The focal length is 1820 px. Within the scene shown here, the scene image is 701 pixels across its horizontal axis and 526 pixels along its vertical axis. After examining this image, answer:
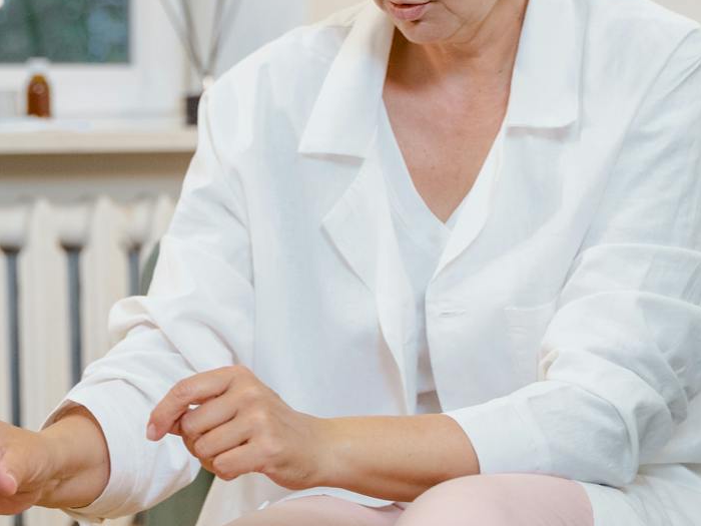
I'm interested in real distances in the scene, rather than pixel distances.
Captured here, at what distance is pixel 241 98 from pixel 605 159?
1.13 ft

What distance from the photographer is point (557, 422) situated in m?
1.43

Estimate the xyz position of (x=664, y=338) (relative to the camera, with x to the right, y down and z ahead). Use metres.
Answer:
(0.26, 0.06, 1.51)

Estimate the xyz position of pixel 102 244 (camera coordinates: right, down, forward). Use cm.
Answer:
(-43, -3, 316)

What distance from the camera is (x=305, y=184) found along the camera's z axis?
1.66 m

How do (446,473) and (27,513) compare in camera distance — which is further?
(27,513)

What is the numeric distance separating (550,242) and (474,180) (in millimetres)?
129

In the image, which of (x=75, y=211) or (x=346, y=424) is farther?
(x=75, y=211)

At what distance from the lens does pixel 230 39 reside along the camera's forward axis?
3.42 m

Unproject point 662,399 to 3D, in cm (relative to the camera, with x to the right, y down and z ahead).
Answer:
(25, 11, 149)

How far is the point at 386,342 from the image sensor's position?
1.60 m

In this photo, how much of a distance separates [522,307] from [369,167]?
0.64 feet

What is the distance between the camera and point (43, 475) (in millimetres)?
1316

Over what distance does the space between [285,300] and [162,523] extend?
395mm

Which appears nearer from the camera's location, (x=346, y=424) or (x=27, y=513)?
(x=346, y=424)

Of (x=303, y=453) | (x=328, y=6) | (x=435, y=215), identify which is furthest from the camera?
(x=328, y=6)

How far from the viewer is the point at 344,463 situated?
1377mm

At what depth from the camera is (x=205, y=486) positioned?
6.37 feet

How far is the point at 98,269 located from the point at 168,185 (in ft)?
0.80

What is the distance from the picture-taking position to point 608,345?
1.47 metres

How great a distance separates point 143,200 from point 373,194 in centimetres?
163

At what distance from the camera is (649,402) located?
57.8 inches

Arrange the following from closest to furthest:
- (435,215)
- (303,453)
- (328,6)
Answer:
1. (303,453)
2. (435,215)
3. (328,6)
